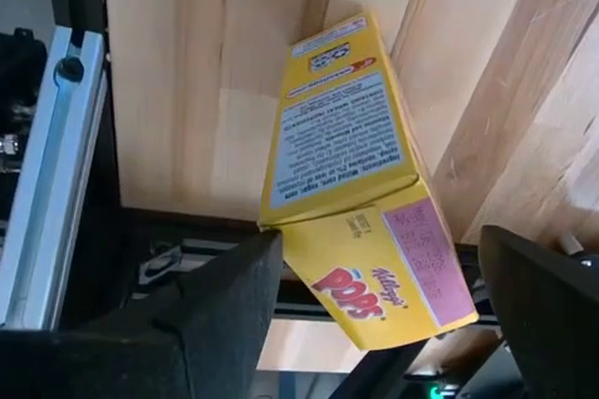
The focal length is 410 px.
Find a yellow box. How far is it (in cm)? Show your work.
Pixel: (348, 203)
Endpoints: (260, 221), (422, 166)
Apparent span = sqrt((422 - 260)^2 + (221 - 166)^2) = 171 px
Actual span ≈ 4.4 cm
Distance = focal length * actual span / apparent span = 410 * 4.4 / 171 = 10.5 cm
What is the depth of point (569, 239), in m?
0.293
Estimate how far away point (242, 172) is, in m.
0.231
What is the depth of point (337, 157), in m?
0.112
